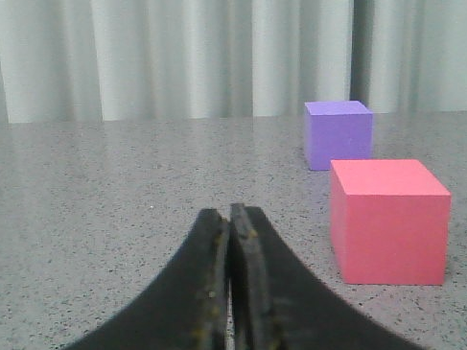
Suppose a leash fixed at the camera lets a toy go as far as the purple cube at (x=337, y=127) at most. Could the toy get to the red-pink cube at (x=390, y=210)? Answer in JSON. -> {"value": "yes"}
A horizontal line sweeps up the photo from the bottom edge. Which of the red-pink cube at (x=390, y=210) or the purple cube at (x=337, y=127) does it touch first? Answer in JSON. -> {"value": "the red-pink cube"}
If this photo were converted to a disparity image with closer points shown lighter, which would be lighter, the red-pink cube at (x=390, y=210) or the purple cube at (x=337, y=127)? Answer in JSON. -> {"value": "the red-pink cube"}
